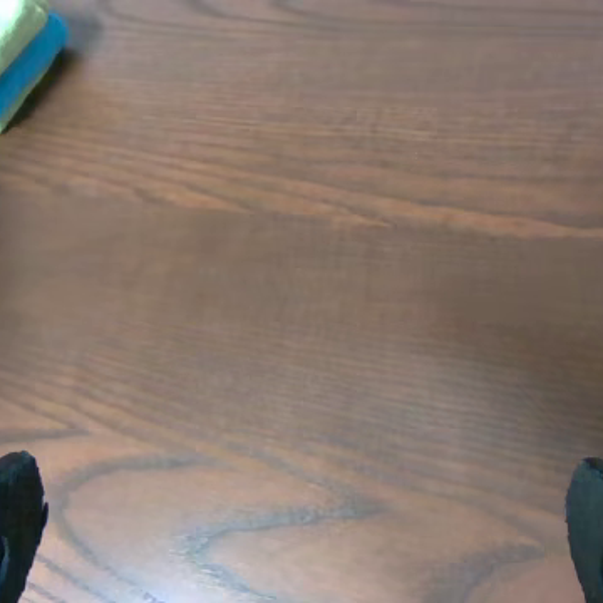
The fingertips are 0.218 m off the work surface.
